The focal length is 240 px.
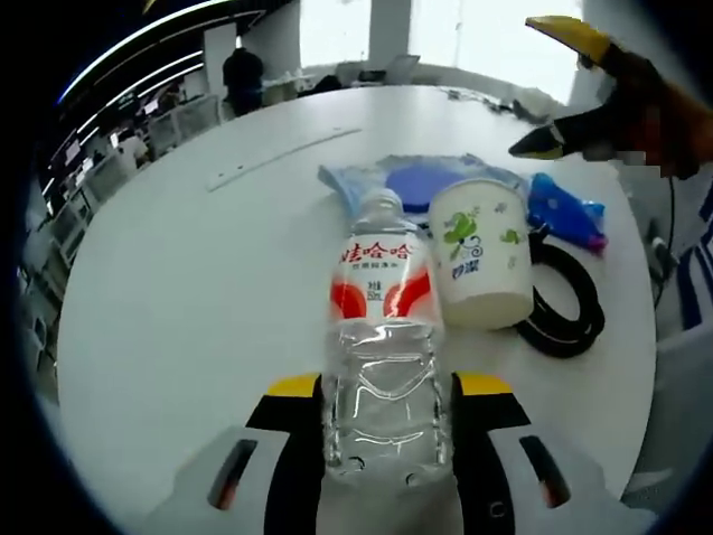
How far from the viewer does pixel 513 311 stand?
107 millimetres

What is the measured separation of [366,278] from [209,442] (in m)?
0.142

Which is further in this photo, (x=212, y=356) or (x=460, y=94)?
(x=460, y=94)

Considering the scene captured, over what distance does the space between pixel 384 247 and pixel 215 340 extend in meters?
0.135

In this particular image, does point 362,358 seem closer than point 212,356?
Yes

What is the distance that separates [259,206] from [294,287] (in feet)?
0.416

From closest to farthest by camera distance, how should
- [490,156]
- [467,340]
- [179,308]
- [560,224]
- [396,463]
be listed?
[396,463] < [467,340] < [179,308] < [560,224] < [490,156]

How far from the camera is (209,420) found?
106 mm

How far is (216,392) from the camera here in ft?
0.389

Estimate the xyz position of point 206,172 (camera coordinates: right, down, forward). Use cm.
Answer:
(-27.3, -16.9, 33.9)

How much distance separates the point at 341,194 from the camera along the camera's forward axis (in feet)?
0.666

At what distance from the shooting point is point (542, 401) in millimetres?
97

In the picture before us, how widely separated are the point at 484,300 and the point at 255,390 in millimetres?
139

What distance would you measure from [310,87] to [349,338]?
2.807 meters

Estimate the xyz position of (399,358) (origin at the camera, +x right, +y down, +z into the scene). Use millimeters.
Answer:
(15, 33, 80)

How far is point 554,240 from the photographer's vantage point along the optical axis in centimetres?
18.9

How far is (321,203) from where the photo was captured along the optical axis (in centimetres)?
23.6

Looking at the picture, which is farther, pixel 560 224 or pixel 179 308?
pixel 560 224

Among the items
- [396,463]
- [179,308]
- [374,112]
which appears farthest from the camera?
[374,112]

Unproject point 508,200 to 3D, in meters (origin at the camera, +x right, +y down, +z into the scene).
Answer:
(0.093, -0.043, 0.121)

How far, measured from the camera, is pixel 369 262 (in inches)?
3.90

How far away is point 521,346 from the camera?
12.5 centimetres

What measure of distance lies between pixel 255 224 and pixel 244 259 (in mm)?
46
